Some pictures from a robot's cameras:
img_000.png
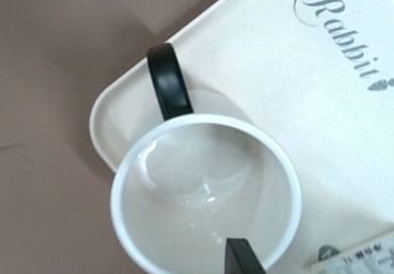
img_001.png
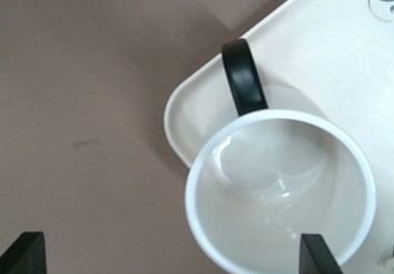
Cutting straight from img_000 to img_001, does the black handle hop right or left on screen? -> right
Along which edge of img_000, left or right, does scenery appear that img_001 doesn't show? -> right
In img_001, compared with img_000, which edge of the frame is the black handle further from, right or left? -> left
